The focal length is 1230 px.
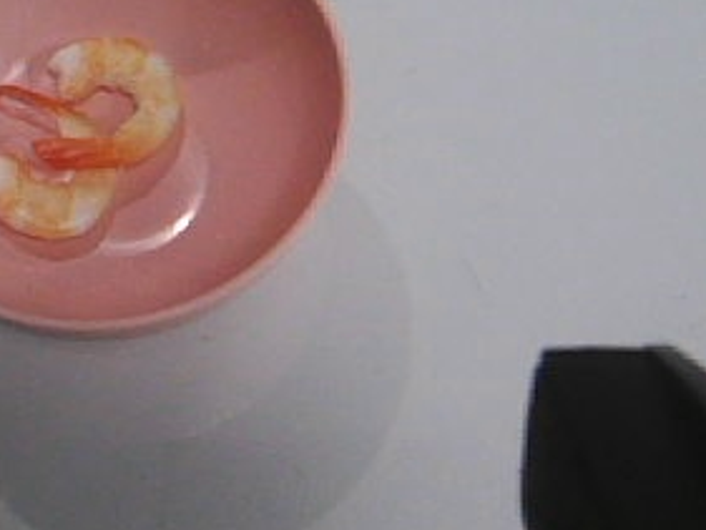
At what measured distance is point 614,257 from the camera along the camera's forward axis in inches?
14.86

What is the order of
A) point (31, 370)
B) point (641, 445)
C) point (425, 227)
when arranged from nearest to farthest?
point (641, 445) → point (31, 370) → point (425, 227)

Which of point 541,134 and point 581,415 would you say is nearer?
point 581,415

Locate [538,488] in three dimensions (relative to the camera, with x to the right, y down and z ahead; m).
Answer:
(0.016, 0.019, 0.114)

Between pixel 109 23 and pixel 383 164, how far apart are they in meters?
0.095

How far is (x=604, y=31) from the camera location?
407 millimetres

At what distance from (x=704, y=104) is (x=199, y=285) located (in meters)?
0.172

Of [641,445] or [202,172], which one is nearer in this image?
[641,445]

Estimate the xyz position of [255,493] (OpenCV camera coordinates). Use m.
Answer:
(-0.027, 0.061, 0.345)

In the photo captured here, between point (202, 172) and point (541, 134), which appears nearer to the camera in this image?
point (202, 172)

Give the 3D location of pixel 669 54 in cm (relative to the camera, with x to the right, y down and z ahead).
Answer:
(10.1, -6.8, 40.6)

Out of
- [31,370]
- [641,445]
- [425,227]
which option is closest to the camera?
[641,445]

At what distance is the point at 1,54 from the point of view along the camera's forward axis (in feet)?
1.182

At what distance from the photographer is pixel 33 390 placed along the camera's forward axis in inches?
13.78

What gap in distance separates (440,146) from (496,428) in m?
0.087

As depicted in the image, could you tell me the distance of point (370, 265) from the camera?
370mm

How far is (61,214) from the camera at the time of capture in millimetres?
352

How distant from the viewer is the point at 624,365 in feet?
0.366

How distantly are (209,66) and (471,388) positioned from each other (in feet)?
0.397

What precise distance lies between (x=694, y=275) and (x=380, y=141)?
9.9cm

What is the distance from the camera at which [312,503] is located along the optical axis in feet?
1.131

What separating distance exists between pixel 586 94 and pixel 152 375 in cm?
16.2

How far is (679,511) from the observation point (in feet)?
0.310
